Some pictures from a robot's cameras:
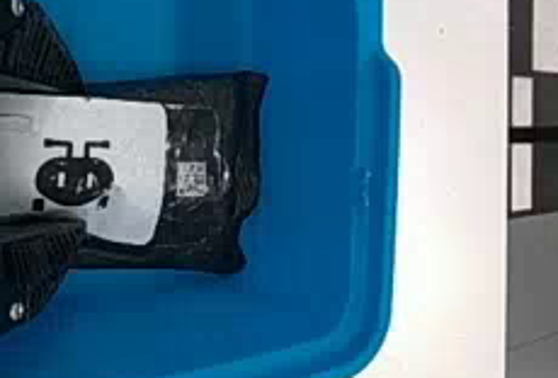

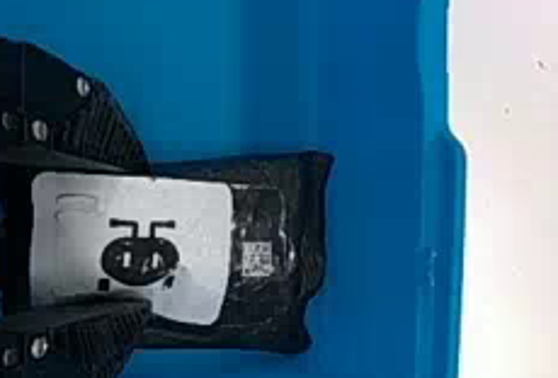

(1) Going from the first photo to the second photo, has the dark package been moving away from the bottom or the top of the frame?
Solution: the top
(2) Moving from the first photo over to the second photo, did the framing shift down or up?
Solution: up
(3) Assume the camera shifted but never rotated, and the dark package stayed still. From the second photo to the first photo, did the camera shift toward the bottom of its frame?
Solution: yes
